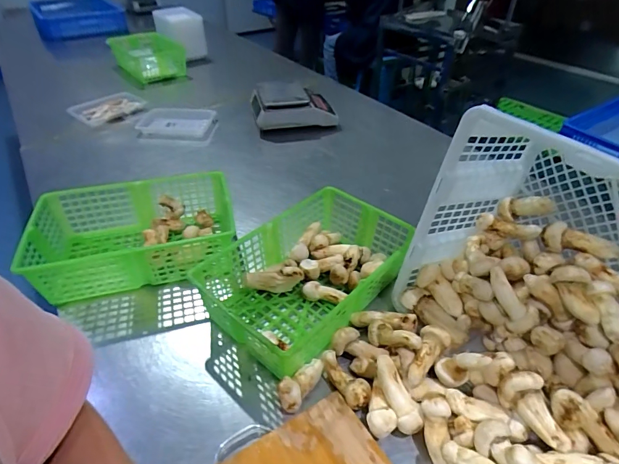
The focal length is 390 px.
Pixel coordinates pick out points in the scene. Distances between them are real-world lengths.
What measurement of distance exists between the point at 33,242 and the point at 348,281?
52.4 centimetres

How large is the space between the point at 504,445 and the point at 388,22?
7.633 ft

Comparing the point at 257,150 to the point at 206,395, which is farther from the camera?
the point at 257,150

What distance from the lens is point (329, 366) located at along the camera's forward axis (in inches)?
21.45

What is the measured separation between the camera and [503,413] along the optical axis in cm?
47.5

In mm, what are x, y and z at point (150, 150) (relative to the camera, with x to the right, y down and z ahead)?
(-437, -223, 1065)

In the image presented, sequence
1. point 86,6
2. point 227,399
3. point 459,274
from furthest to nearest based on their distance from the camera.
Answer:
1. point 86,6
2. point 459,274
3. point 227,399

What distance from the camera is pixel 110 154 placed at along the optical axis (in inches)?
43.29

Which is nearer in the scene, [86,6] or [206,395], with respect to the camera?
[206,395]

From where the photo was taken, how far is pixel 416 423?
0.486m

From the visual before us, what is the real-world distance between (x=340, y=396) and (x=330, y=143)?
0.762m

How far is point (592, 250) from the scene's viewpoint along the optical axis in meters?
0.527

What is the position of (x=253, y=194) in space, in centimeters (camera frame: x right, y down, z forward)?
(-12.9, -8.8, 90.2)

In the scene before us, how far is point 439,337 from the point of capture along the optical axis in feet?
1.812

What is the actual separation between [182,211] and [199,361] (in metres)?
0.317

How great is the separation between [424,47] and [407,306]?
2260 millimetres

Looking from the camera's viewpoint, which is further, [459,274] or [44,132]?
[44,132]

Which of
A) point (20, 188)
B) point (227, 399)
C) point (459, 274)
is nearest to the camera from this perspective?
point (227, 399)

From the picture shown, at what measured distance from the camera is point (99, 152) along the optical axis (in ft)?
3.654

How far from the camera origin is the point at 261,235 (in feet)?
2.143

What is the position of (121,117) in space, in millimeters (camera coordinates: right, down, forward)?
(-568, -346, 1171)

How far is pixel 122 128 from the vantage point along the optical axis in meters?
1.120

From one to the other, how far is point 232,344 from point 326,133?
724mm
